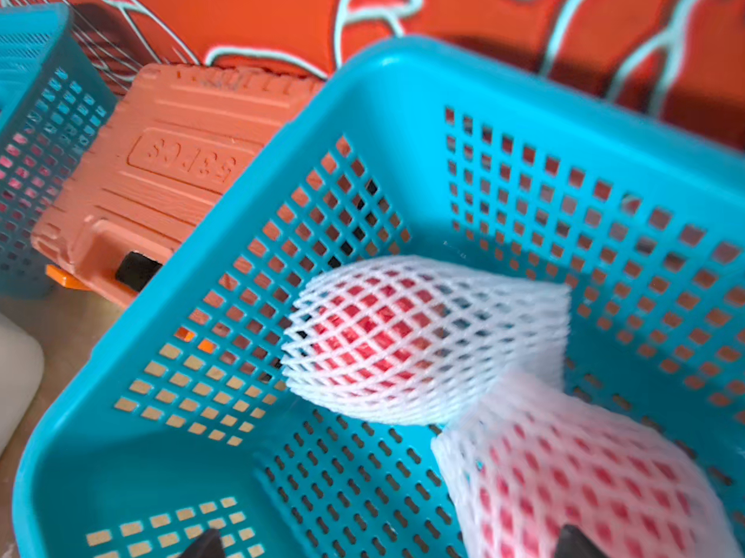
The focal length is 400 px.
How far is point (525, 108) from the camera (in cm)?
14.7
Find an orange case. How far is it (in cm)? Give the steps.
Position in the image: (197, 119)
Opposite edges: (63, 268), (240, 68)
Span in pixels = √((240 - 63)² + (268 - 68)²) = 267 px
True span ≈ 20.0 cm
Depth = focal length · true span / span in pixels = 400 · 20.0 / 267 = 30.0 cm
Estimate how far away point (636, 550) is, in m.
0.123
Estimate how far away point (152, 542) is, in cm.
18.1
